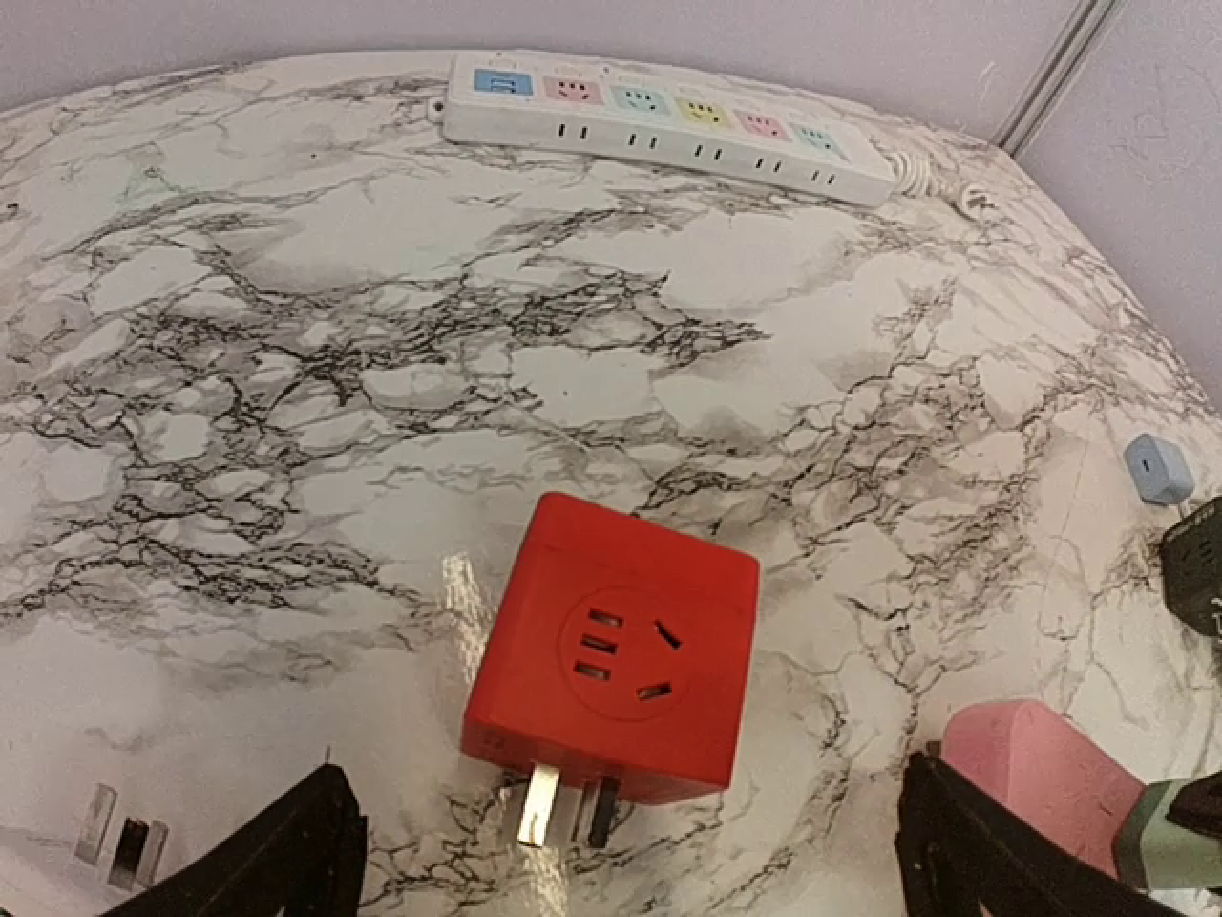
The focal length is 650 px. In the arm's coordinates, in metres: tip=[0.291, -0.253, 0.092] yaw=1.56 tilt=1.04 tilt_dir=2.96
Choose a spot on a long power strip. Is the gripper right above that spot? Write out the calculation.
Long power strip: pixel (516, 100)
Where the gripper would land: (547, 826)
Offset right in the picture ≈ -0.045 m
Offset up in the picture ≈ 0.340 m
Picture right, in the arm's axes = (cos(yaw), sin(yaw)) = (cos(1.56), sin(1.56)) = (0.011, 1.000)
Picture up, in the arm's axes = (-sin(yaw), cos(yaw)) = (-1.000, 0.011)
Move = offset right · picture right + offset up · picture up = -0.045 · (0.011, 1.000) + 0.340 · (-1.000, 0.011) = (-0.340, -0.041) m
Goal = tip + move = (0.291, -0.253) + (-0.340, -0.041) = (-0.049, -0.294) m
Length of the move = √((-0.340)² + (-0.041)²) = 0.342 m
Lined up (within 0.02 m)? 0.342 ≥ 0.02, so no
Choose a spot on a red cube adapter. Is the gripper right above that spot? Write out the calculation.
Red cube adapter: pixel (617, 658)
Where the gripper would land: (547, 826)
Offset right in the picture ≈ 0.006 m
Offset up in the picture ≈ 0.034 m
Picture right, in the arm's axes = (cos(yaw), sin(yaw)) = (cos(1.56), sin(1.56)) = (0.011, 1.000)
Picture up, in the arm's axes = (-sin(yaw), cos(yaw)) = (-1.000, 0.011)
Move = offset right · picture right + offset up · picture up = 0.006 · (0.011, 1.000) + 0.034 · (-1.000, 0.011) = (-0.034, 0.006) m
Goal = tip + move = (0.291, -0.253) + (-0.034, 0.006) = (0.257, -0.247) m
Length of the move = √((-0.034)² + 0.006²) = 0.035 m
Lined up (within 0.02 m)? 0.035 ≥ 0.02, so no
